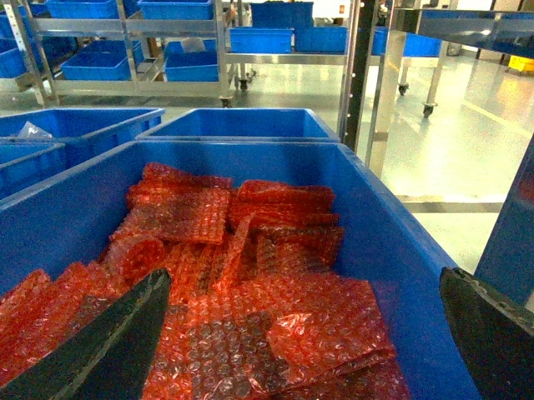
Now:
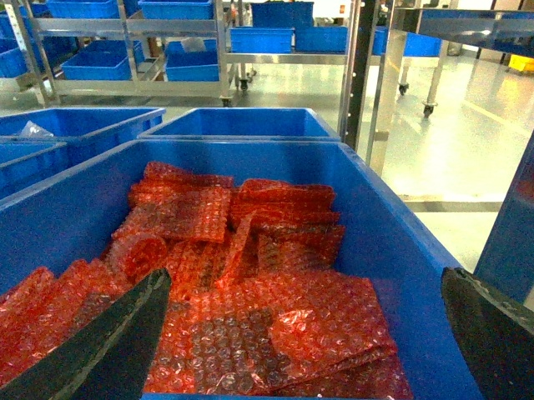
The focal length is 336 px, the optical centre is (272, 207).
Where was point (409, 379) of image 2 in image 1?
[408, 384]
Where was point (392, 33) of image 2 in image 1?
[392, 34]
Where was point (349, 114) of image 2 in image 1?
[348, 115]
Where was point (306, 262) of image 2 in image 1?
[305, 264]
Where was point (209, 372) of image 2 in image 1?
[207, 377]
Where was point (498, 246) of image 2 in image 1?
[498, 249]
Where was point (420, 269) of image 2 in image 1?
[420, 273]
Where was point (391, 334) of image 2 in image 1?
[391, 338]
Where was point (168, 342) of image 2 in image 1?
[166, 346]
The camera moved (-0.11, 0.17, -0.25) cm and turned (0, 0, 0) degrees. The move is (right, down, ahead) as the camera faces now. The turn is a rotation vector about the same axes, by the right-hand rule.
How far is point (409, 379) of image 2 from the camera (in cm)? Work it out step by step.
In image 1: (408, 384)
Lens distortion: small
Corrected for the turn = (408, 384) rotated by (0, 0, 0) degrees = (408, 384)
Shift in y = 384 - 379 = 5 px, too small to triangulate
Depth ≈ 22.6 cm
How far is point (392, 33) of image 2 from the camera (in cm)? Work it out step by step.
In image 1: (392, 34)
Lens distortion: small
Corrected for the turn = (392, 34) rotated by (0, 0, 0) degrees = (392, 34)
Shift in y = 34 - 33 = 1 px, too small to triangulate
Depth ≈ 70.4 cm
